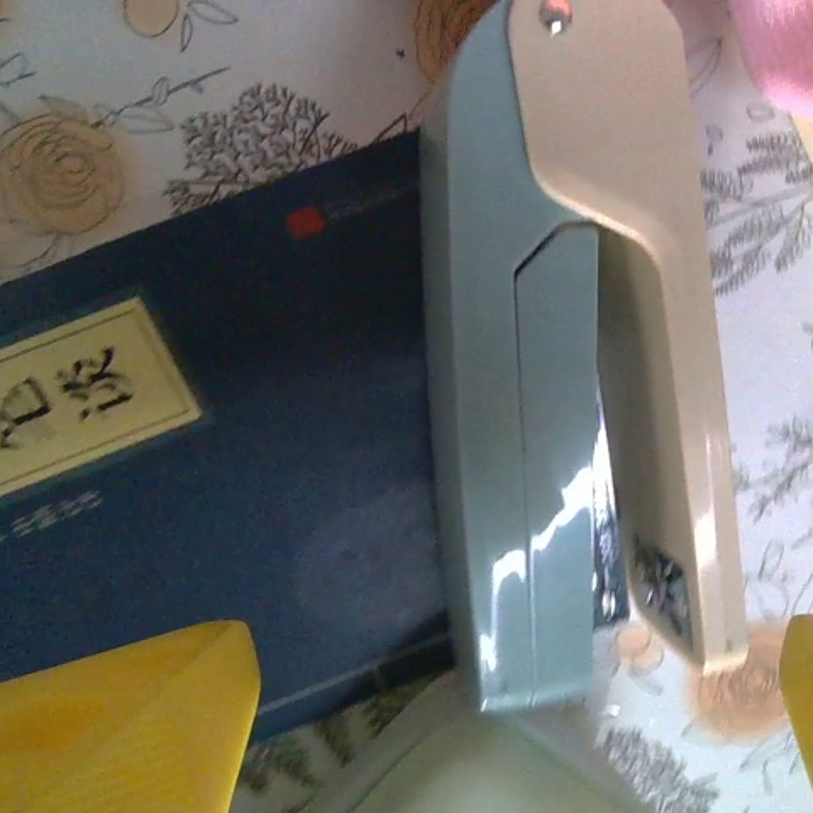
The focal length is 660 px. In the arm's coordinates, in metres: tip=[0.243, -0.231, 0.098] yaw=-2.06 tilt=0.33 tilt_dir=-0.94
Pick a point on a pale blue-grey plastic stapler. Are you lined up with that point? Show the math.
Pale blue-grey plastic stapler: at (534, 422)
Spot straight below the gripper: (488, 548)
Error right in the image ≈ 0.009 m
Error up in the image ≈ 0.025 m
Image right, in the arm's axes = (cos(yaw), sin(yaw)) = (cos(-2.06), sin(-2.06)) = (-0.470, -0.883)
Image up, in the arm's axes = (-sin(yaw), cos(yaw)) = (0.883, -0.470)
Move = error right × image right + error up × image up = 0.009 × (-0.470, -0.883) + 0.025 × (0.883, -0.470) = (0.018, -0.020) m
Goal = tip + move = (0.243, -0.231) + (0.018, -0.020) = (0.261, -0.251) m
Length of the move = √(0.018² + (-0.020)²) = 0.027 m
Lined up (within 0.02 m)? 0.027 ≥ 0.02, so no
